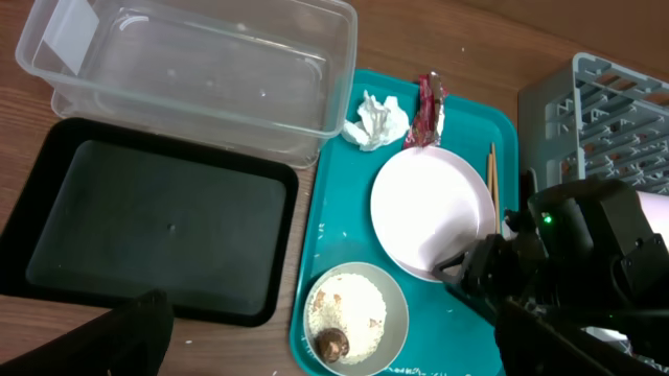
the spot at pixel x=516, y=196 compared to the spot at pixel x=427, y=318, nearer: spot at pixel x=427, y=318
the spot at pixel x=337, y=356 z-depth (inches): 14.2
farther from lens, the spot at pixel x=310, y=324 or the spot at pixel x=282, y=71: spot at pixel x=282, y=71
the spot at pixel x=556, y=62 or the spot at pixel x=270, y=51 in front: spot at pixel x=270, y=51
